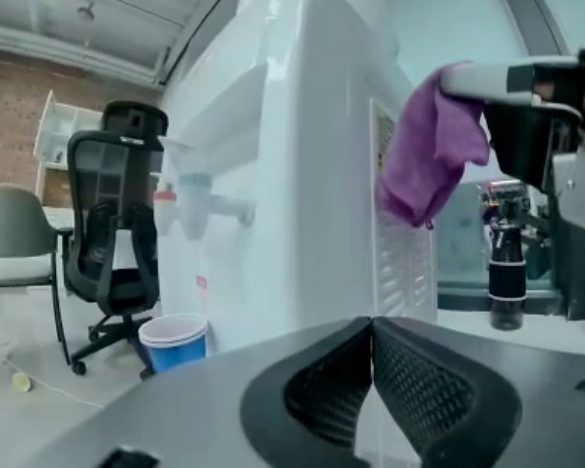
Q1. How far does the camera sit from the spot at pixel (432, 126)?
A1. 14.4 cm

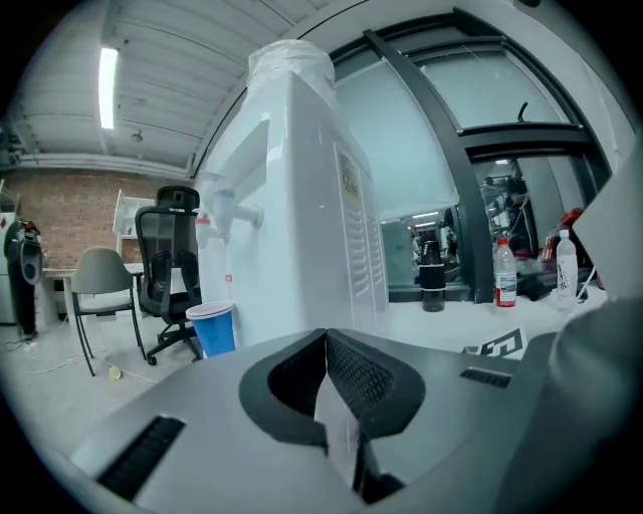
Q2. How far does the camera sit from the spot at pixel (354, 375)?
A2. 7.2 cm

